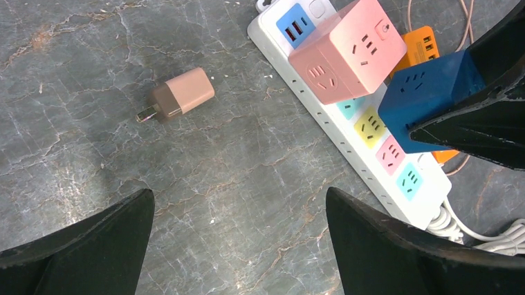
If a sonar at the camera pinged, whose echo would come back last, the pink cube at pixel (351, 52) or the white power strip?
Options: the white power strip | the pink cube
the white power strip
If one arm comes in from the left edge of the photo and another from the right, which arm is nearer to the white power strip, left or right?
Options: right | left
right
By the rule that equal-sized things look smaller with distance, which of two equal-sized objects at these positions would seem largest, the pink cube at pixel (351, 52) or the white power strip?
Options: the white power strip | the pink cube
the pink cube
